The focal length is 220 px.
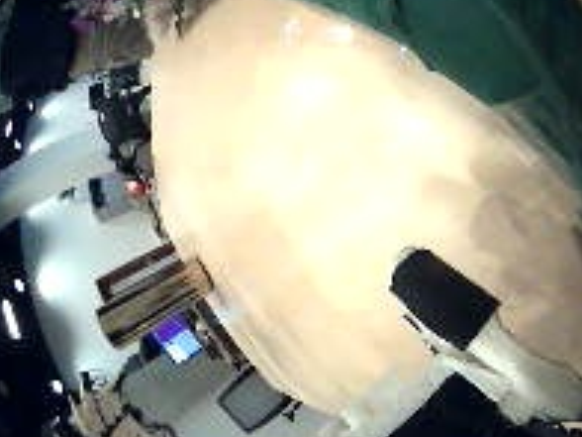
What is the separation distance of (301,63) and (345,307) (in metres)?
0.18

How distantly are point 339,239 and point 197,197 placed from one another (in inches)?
11.02

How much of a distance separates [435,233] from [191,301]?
52.1 cm

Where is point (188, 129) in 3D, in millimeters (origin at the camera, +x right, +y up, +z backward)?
(-143, 117, -288)

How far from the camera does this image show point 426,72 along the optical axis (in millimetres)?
70

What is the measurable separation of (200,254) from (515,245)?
541 mm

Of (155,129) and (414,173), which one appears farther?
(155,129)

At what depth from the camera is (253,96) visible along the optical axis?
6.26 inches

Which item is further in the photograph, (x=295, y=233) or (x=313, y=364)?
(x=313, y=364)

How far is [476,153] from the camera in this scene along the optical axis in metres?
0.07

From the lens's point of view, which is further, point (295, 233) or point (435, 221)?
point (295, 233)

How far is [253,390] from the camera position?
1609mm

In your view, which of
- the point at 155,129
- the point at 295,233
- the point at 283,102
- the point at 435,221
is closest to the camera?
the point at 435,221

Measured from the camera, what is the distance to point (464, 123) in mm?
67

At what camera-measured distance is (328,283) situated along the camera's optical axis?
17.9 cm

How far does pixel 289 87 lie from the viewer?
0.13m

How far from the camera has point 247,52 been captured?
0.15 metres

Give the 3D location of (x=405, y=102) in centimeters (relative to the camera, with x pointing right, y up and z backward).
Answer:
(4.8, 5.1, -8.3)

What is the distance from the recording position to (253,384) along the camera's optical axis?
1644 mm

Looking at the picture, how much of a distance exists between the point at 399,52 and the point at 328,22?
0.149ft

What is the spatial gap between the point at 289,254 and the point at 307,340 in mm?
135

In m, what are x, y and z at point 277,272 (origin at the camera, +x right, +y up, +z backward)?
(-0.015, -0.056, -0.238)

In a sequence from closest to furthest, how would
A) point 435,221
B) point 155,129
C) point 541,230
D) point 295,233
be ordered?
1. point 541,230
2. point 435,221
3. point 295,233
4. point 155,129
